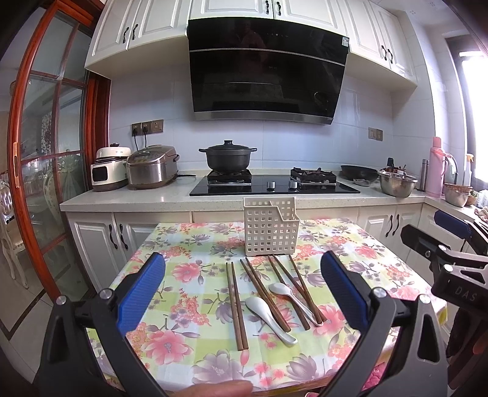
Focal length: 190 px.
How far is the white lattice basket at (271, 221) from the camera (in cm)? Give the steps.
Physical size ≈ 14.0 cm
Edge pixels: (245, 226), (298, 225)
Size in the image = √((298 − 245)² + (226 − 225)²) = 53 px
Depth = focal length × physical size / size in the image = 190 × 14.0 / 53 = 50.2 cm
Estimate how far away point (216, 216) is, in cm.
71.5
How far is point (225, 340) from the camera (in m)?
0.250
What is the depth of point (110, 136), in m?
1.113
